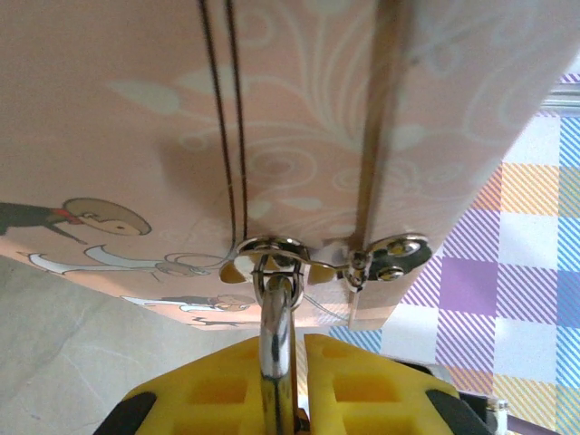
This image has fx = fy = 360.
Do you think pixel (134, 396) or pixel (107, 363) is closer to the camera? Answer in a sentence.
In the comparison between pixel (134, 396) and pixel (107, 363), the closer to the camera is pixel (134, 396).
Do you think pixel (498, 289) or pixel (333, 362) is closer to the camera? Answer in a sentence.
In the comparison between pixel (498, 289) and pixel (333, 362), the closer to the camera is pixel (333, 362).
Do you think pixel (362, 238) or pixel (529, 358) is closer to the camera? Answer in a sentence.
In the comparison between pixel (362, 238) and pixel (529, 358), the closer to the camera is pixel (362, 238).
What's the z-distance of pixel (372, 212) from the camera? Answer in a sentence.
The distance between the lens and pixel (372, 212) is 6.0 centimeters.
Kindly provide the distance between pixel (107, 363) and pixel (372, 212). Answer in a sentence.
The distance of pixel (107, 363) from pixel (372, 212) is about 15.2 centimeters.
